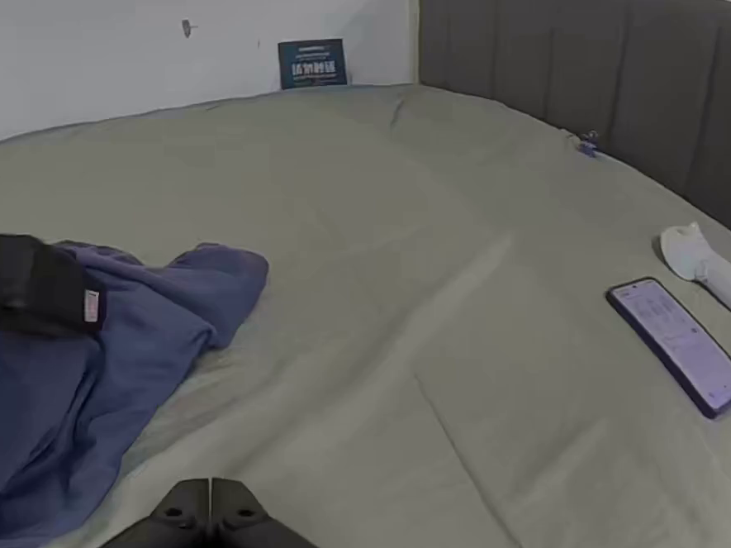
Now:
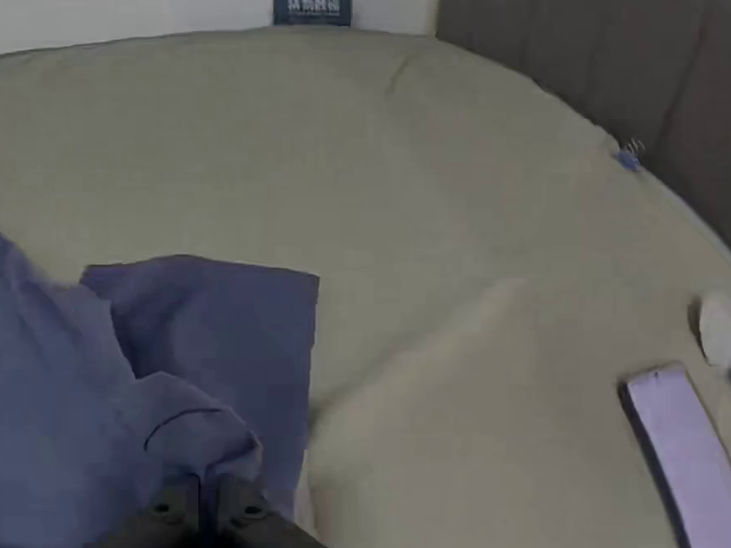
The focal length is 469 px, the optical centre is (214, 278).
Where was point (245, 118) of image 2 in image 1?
[283, 156]
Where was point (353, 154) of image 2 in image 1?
[376, 172]
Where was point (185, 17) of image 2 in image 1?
[202, 87]
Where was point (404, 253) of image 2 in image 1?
[430, 226]
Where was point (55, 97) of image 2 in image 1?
[110, 155]
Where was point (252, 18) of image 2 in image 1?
[264, 85]
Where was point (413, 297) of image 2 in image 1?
[444, 250]
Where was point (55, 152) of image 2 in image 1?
[132, 191]
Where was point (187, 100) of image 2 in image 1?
[229, 148]
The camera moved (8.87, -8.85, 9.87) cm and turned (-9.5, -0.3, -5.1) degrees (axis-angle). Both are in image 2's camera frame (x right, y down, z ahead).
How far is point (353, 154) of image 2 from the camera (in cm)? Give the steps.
Match in image 1: (376, 172)
Lens distortion: too large to triangulate
Depth by eye ≈ 44.9 cm
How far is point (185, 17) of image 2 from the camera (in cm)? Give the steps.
Match in image 1: (202, 87)
Lens distortion: too large to triangulate
Depth by eye ≈ 91.1 cm
